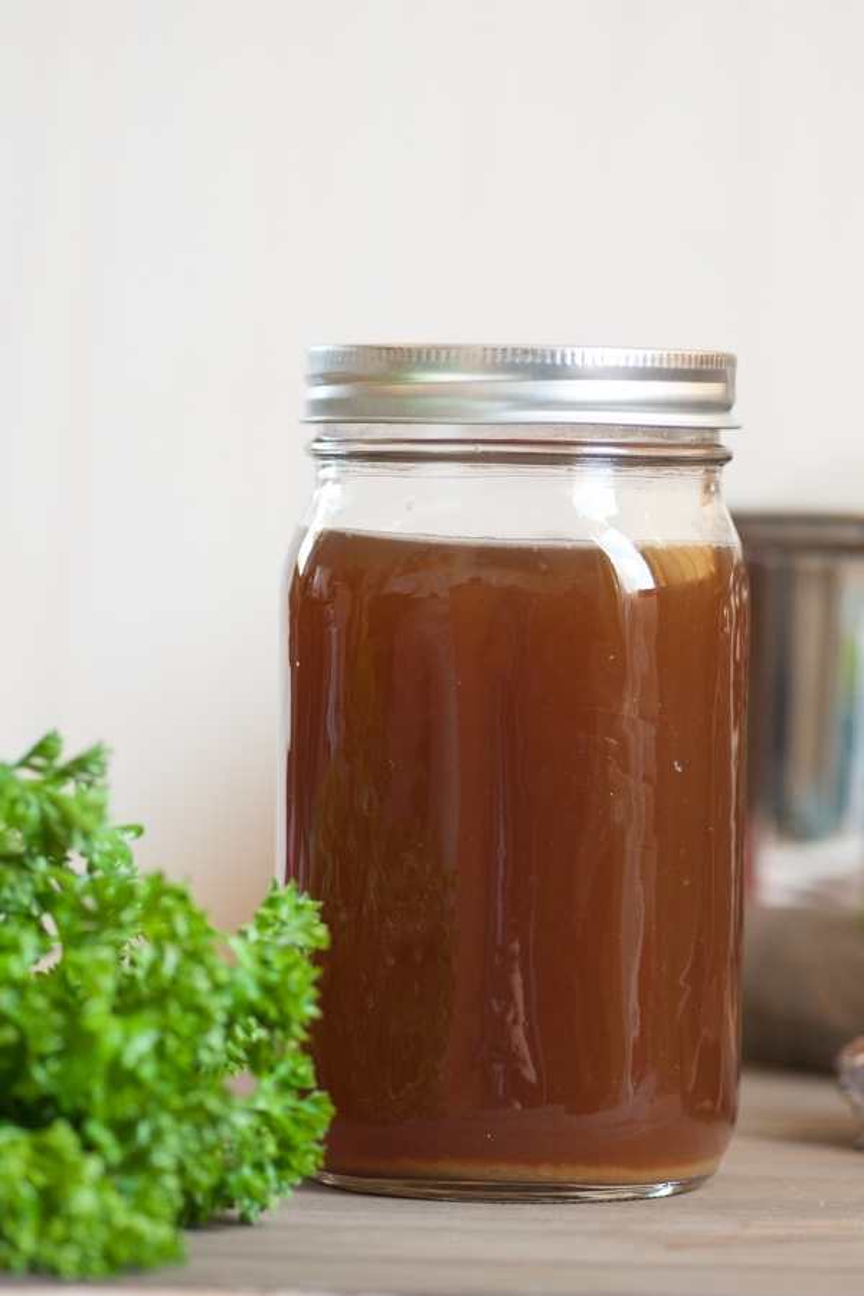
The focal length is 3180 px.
Measured in 3D, the distance from the glass jar at x=517, y=768 to the silver metal lid at x=517, y=385 is 7.8 centimeters.
The camera sees the silver metal lid at x=517, y=385 at a depth of 64.3 centimeters.
The surface at x=15, y=972 lies at roughly 58.0 centimeters from the camera.
